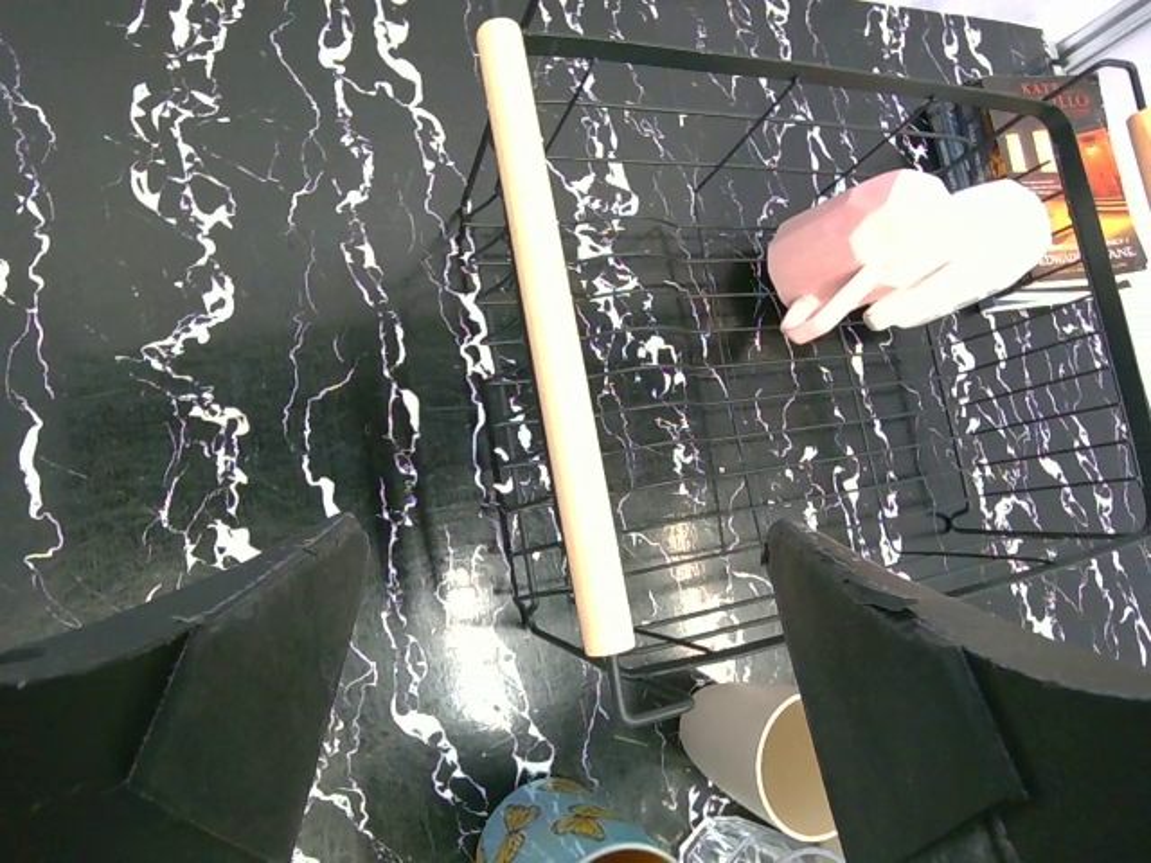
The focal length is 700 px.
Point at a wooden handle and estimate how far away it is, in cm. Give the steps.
Position in the image: (562, 378)
Opposite edges: (529, 341), (578, 332)
Size in pixels = √((578 - 529)² + (341 - 332)²) = 50 px
True size ≈ 1.9 cm
Distance from the camera = focal length · true size / size in pixels = 700 · 1.9 / 50 = 26.6 cm
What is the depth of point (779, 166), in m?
0.59
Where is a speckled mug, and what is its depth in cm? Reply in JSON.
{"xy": [549, 822], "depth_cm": 37.7}
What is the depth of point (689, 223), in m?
0.54
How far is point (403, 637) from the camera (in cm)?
41.5
